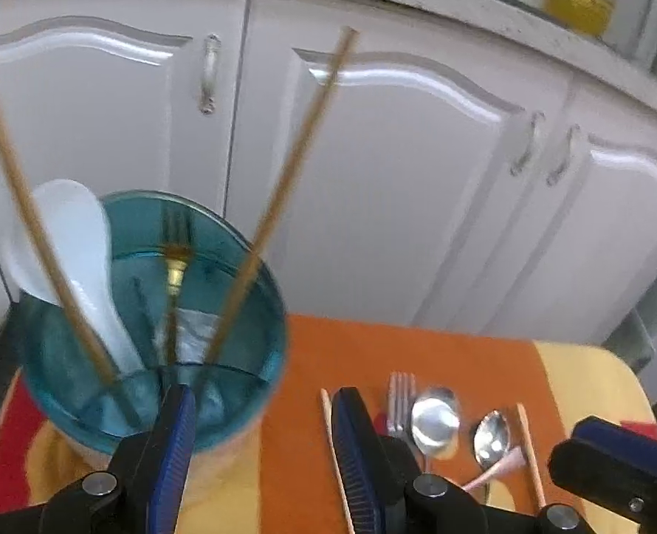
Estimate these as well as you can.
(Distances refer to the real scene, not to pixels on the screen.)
Input: what is distance between the spot at pixel <144, 346> and the spot at pixel <466, 478>
A rough figure will do. Reply in plain English.
Output: A straight line from the spot at pixel <144, 346> to the spot at pixel <466, 478> would be 24 cm long.
Input: Which one's further back, the spot at pixel <247, 512> or the white plastic soup spoon? Reply in plain English. Write n/a for anything that's not in the picture.
Output: Of the spot at pixel <247, 512> and the white plastic soup spoon, the more remote from the camera is the spot at pixel <247, 512>.
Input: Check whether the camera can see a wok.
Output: no
Input: If you measured straight from the spot at pixel <1, 32> to the spot at pixel <147, 314> with a ruler, what would you get? A rough figure will do. Reply in plain English.
Output: The direct distance between the spot at pixel <1, 32> and the spot at pixel <147, 314> works out to 53 cm.
